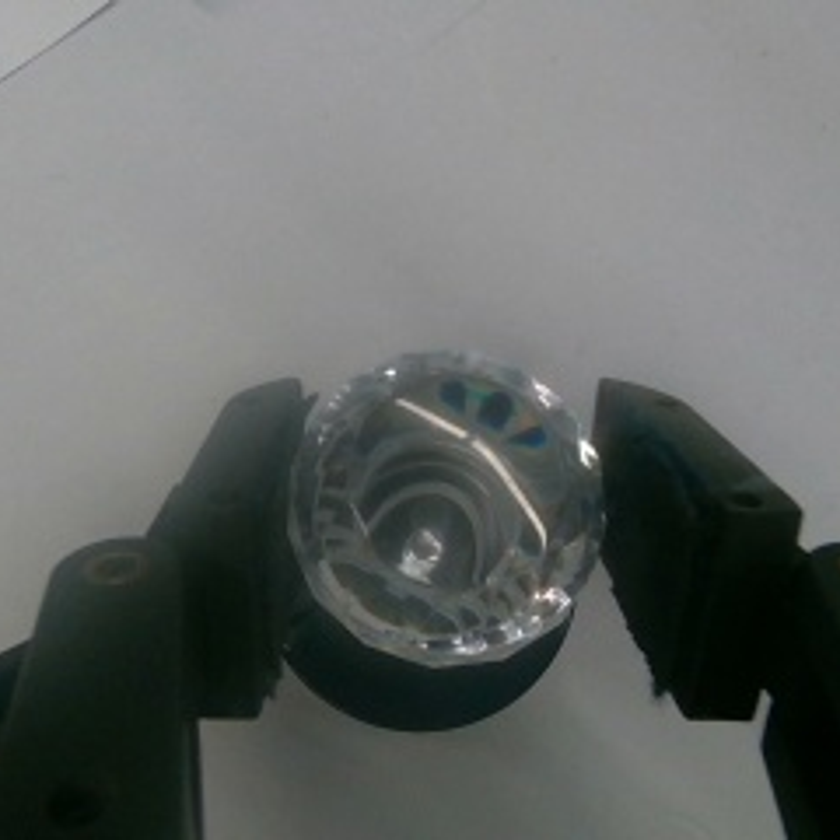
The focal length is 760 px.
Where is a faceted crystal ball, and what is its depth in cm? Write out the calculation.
Position in the image: (446, 516)
Opposite edges: (292, 509), (600, 509)
Span in pixels = 600 - 292 = 308 px
Actual span ≈ 3.6 cm
Depth = focal length × actual span / span in pixels = 760 × 3.6 / 308 = 8.9 cm
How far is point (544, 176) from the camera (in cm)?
17.6
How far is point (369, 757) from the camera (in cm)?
13.6
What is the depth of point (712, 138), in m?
0.182
